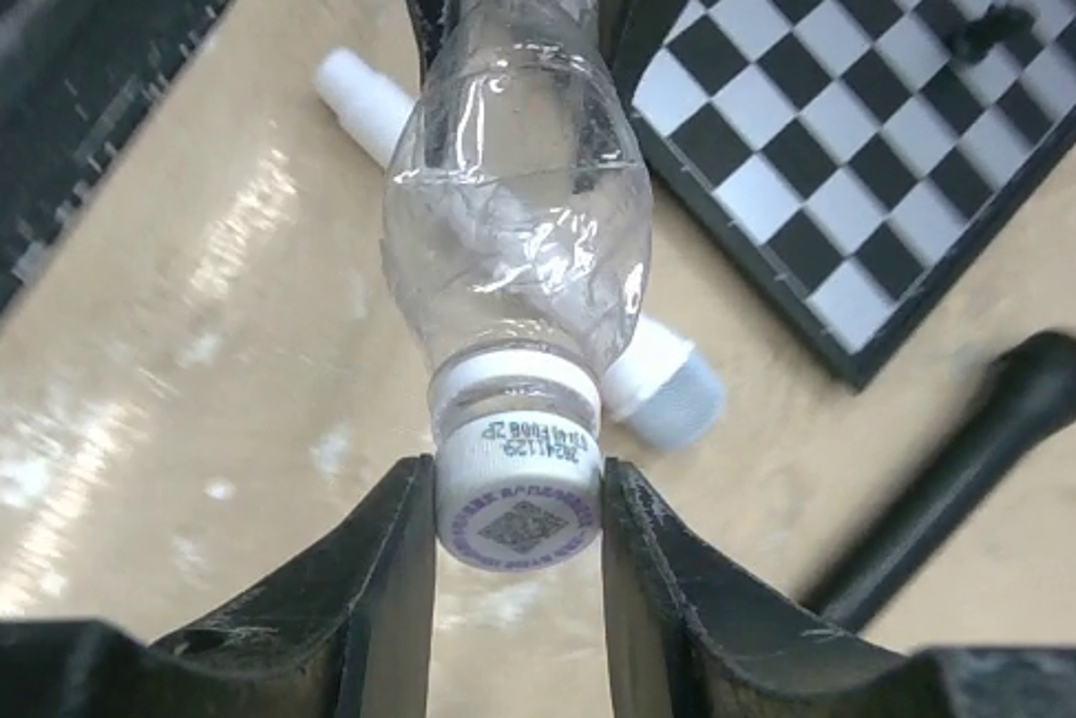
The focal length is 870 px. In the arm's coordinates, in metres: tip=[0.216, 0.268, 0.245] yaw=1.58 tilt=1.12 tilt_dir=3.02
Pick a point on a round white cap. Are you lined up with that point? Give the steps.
Round white cap: at (518, 471)
Where the gripper would land if lowered straight down: (386, 536)
Offset right in the picture ≈ -0.003 m
Offset up in the picture ≈ 0.000 m
Picture right, in the arm's axes = (cos(yaw), sin(yaw)) = (cos(1.58), sin(1.58)) = (-0.009, 1.000)
Picture up, in the arm's axes = (-sin(yaw), cos(yaw)) = (-1.000, -0.009)
Move = offset right × picture right + offset up × picture up = -0.003 × (-0.009, 1.000) + 0.000 × (-1.000, -0.009) = (0.000, -0.003) m
New position = tip + move = (0.216, 0.268) + (0.000, -0.003) = (0.216, 0.265) m
Distance to move = √(0.000² + (-0.003)²) = 0.003 m
Lined up (within 0.02 m)? 0.003 < 0.02, so yes
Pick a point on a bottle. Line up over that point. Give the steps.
Bottle: at (518, 202)
Where the gripper would land if lowered straight down: (386, 536)
Offset right in the picture ≈ 0.000 m
Offset up in the picture ≈ 0.054 m
Picture right, in the arm's axes = (cos(yaw), sin(yaw)) = (cos(1.58), sin(1.58)) = (-0.009, 1.000)
Picture up, in the arm's axes = (-sin(yaw), cos(yaw)) = (-1.000, -0.009)
Move = offset right × picture right + offset up × picture up = 0.000 × (-0.009, 1.000) + 0.054 × (-1.000, -0.009) = (-0.054, 0.000) m
New position = tip + move = (0.216, 0.268) + (-0.054, 0.000) = (0.162, 0.268) m
Distance to move = √((-0.054)² + 0.000²) = 0.054 m
Lined up before moving (within 0.02 m)? 0.054 ≥ 0.02, so no
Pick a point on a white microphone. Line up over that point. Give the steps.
White microphone: at (666, 389)
Where the gripper would land if lowered straight down: (386, 536)
Offset right in the picture ≈ 0.111 m
Offset up in the picture ≈ 0.060 m
Picture right, in the arm's axes = (cos(yaw), sin(yaw)) = (cos(1.58), sin(1.58)) = (-0.009, 1.000)
Picture up, in the arm's axes = (-sin(yaw), cos(yaw)) = (-1.000, -0.009)
Move = offset right × picture right + offset up × picture up = 0.111 × (-0.009, 1.000) + 0.060 × (-1.000, -0.009) = (-0.061, 0.110) m
New position = tip + move = (0.216, 0.268) + (-0.061, 0.110) = (0.155, 0.378) m
Distance to move = √((-0.061)² + 0.110²) = 0.126 m
Lined up before moving (within 0.02 m)? 0.126 ≥ 0.02, so no
